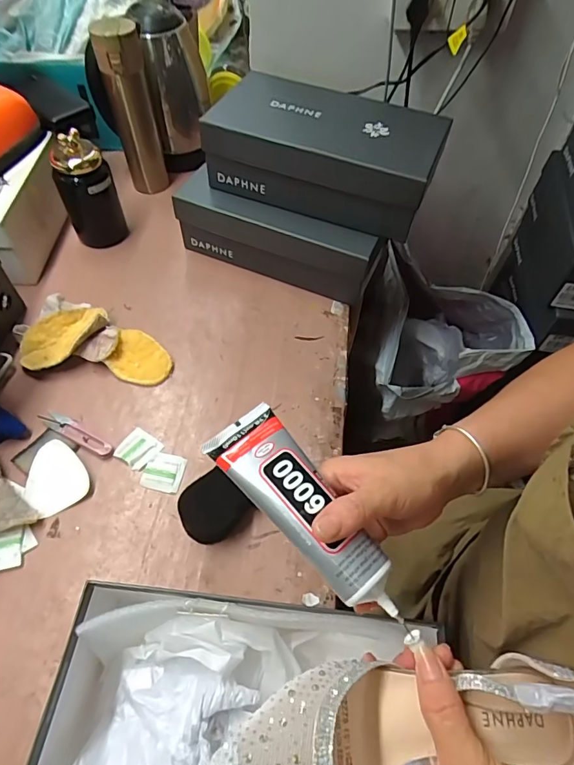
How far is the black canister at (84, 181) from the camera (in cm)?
67.4
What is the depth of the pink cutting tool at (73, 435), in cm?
53.9
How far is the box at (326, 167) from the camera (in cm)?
62.9
